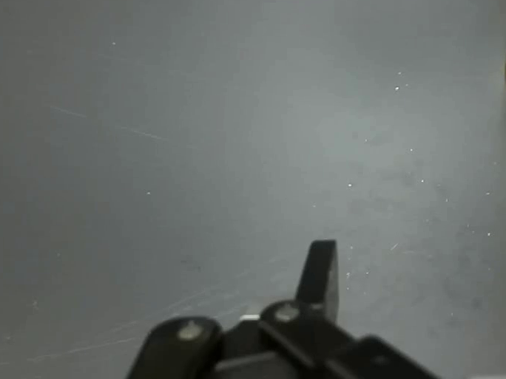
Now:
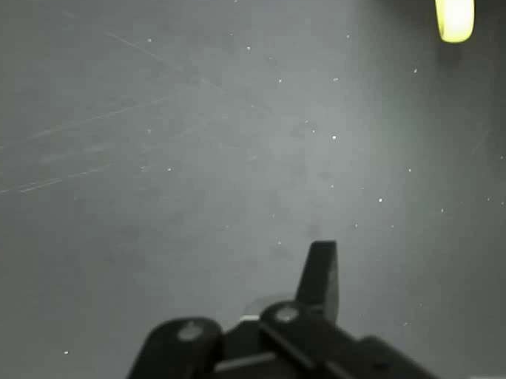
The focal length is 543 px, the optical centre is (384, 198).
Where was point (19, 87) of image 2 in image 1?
[256, 228]
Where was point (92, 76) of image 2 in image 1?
[308, 214]
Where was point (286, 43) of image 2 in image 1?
[450, 172]
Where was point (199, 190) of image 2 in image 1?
[389, 283]
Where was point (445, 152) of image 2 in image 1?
out of view
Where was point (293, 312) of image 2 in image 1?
on the gripper
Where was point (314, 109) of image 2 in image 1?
[472, 216]
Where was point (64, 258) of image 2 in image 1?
hidden
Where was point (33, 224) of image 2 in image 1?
hidden
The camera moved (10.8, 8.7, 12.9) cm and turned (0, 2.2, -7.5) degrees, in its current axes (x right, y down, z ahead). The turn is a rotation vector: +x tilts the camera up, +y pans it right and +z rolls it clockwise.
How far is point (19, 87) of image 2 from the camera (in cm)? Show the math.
In image 1: (256, 228)
Lens distortion: small
With the camera's turn undone = (256, 228) rotated by (0, -2.2, 7.5) degrees = (231, 210)
Shift in x = 231 - 19 = 212 px
Pixels from centre = 231 - 384 = -153 px
Depth = (focal length * move right - pixels from centre * move ahead) / shift = (543 * 10.8 - (-153) * 12.9) / 212 = (5864.4 - (-1973.7)) / 212 = 7838.1 / 212 = 37.0 cm
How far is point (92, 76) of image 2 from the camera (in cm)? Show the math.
In image 1: (308, 214)
Lens distortion: small
With the camera's turn undone = (308, 214) rotated by (0, -2.2, 7.5) degrees = (285, 203)
Shift in x = 285 - 92 = 193 px
Pixels from centre = 285 - 384 = -99 px
Depth = (focal length * move right - pixels from centre * move ahead) / shift = (543 * 10.8 - (-99) * 12.9) / 193 = (5864.4 - (-1277.1)) / 193 = 7141.5 / 193 = 37.0 cm
